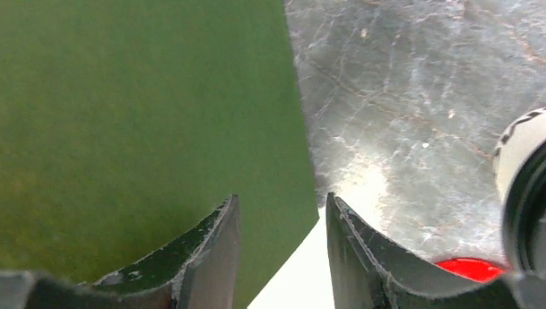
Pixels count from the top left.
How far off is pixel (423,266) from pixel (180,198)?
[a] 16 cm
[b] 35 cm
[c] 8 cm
c
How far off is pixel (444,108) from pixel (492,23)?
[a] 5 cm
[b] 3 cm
a
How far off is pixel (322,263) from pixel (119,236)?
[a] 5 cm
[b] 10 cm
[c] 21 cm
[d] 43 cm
c
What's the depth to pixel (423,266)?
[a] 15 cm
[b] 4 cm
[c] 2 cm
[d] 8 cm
d
